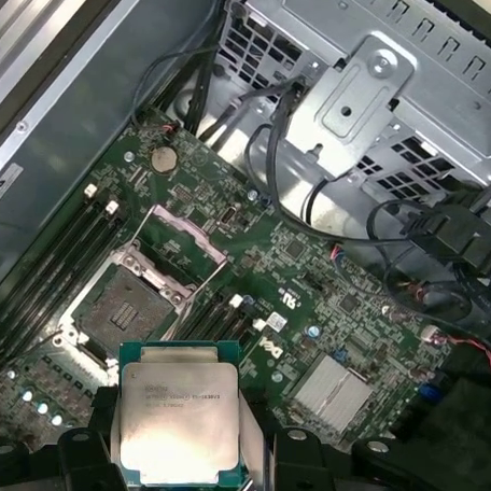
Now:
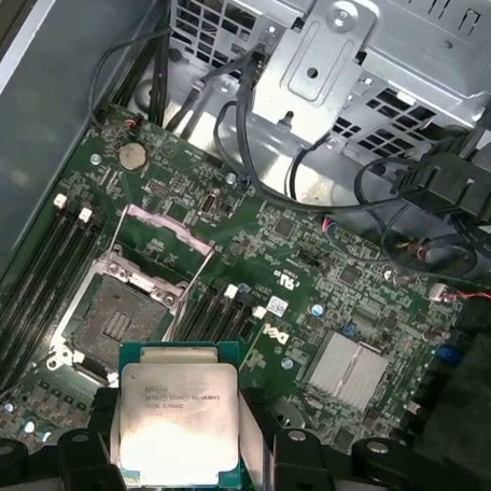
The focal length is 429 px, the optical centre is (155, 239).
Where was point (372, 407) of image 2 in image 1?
[349, 431]
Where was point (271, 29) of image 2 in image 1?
[315, 64]
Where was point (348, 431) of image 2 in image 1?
hidden
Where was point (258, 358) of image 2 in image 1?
[251, 367]
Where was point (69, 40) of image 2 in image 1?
[129, 46]
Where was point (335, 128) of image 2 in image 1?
[359, 165]
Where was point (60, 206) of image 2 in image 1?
[90, 195]
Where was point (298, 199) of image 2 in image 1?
[313, 225]
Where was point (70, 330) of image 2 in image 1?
[79, 312]
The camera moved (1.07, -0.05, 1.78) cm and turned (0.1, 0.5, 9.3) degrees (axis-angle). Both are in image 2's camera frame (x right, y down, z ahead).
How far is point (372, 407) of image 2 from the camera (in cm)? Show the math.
Same point in image 1: (349, 431)
Lens distortion: small
With the camera's turn undone = (349, 431) rotated by (-0.1, -0.5, -9.3) degrees = (373, 398)
Parallax in y = 398 - 407 = -9 px, too small to triangulate
Estimated depth ≈ 30.5 cm
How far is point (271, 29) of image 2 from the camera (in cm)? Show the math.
Same point in image 1: (315, 64)
Lens distortion: small
With the camera's turn undone = (315, 64) rotated by (-0.1, -0.5, -9.3) degrees = (280, 42)
Parallax in y = 42 - 29 = 13 px
Pixels from centre = 42 - 239 = -197 px
Depth = (focal length * move down - pixels from centre * move ahead) / parallax = (429 * (-0.05) - (-197) * 1.78) / 13 = (-21.45 - (-350.66)) / 13 = 329.21 / 13 = 25.3 cm
